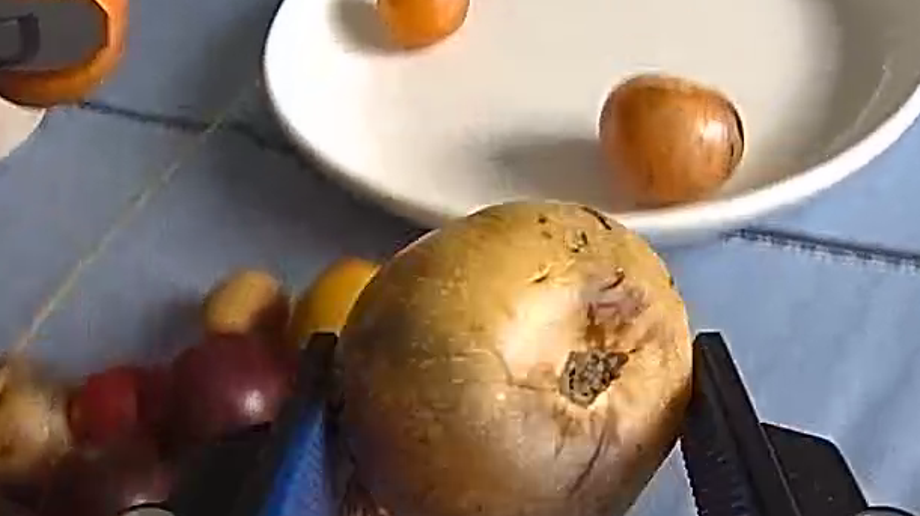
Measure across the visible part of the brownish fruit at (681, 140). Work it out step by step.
True size ≈ 4.3 cm
Edge pixels: (600, 140), (744, 140)
Size in pixels = 744 - 600 = 144 px
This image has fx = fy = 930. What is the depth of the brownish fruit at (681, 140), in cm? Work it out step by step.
Depth = focal length × true size / size in pixels = 930 × 4.3 / 144 = 27.8 cm
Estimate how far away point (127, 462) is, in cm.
20.8
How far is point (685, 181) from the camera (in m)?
0.263
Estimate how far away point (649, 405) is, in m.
0.100
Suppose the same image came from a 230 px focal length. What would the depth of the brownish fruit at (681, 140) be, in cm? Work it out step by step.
Depth = focal length × true size / size in pixels = 230 × 4.3 / 144 = 6.9 cm
